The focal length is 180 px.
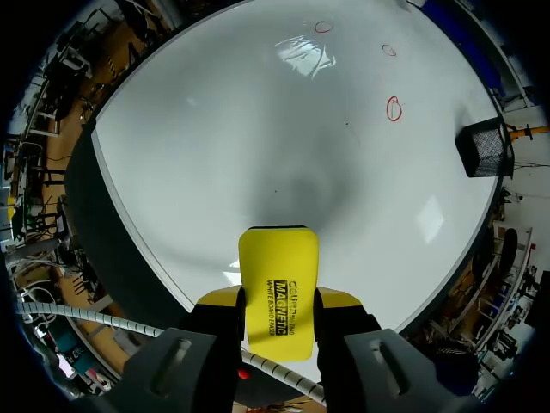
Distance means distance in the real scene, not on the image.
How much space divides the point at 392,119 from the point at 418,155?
0.056 metres

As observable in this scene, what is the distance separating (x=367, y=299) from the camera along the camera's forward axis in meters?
0.183

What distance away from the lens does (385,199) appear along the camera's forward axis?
173mm

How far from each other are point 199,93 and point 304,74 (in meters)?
0.121

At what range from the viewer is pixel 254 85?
0.161 metres

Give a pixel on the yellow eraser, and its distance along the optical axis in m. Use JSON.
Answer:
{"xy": [278, 271], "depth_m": 0.095}

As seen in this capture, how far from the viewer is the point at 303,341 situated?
9.4cm

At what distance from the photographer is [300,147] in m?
0.168

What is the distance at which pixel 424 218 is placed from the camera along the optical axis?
0.576 feet

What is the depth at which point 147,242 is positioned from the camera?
6.83 inches

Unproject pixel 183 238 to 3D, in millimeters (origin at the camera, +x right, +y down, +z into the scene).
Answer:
(-103, 30, 174)

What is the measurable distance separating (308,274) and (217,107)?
180 millimetres

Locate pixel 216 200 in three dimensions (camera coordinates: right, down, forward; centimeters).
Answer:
(-6.2, -1.0, 17.1)

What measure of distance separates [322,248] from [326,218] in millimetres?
31

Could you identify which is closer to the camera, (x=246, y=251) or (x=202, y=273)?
(x=246, y=251)

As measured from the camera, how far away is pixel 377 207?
0.174 metres

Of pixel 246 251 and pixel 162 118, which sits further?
pixel 162 118
